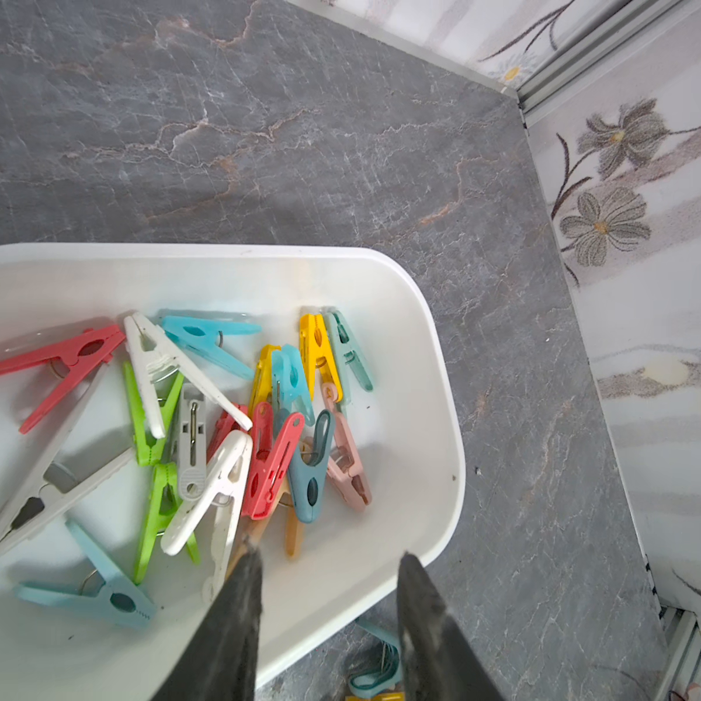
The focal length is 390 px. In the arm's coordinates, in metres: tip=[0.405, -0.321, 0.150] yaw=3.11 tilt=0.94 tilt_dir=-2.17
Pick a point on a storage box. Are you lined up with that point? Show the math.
Storage box: pixel (120, 252)
Where the gripper would land if it went straight down: (190, 522)
Gap right in the image ≈ -0.048 m
Gap up in the image ≈ 0.094 m
Image right, in the arm's axes = (cos(yaw), sin(yaw)) = (cos(3.11), sin(3.11)) = (-1.000, 0.032)
Image up, in the arm's axes = (-sin(yaw), cos(yaw)) = (-0.032, -1.000)
Move = gap right · image right + gap up · image up = -0.048 · (-1.000, 0.032) + 0.094 · (-0.032, -1.000) = (0.045, -0.096) m
Goal = tip + move = (0.405, -0.321) + (0.045, -0.096) = (0.450, -0.417) m
Length of the move = √(0.045² + (-0.096)²) = 0.106 m
Lined up (within 0.02 m)? 0.106 ≥ 0.02, so no
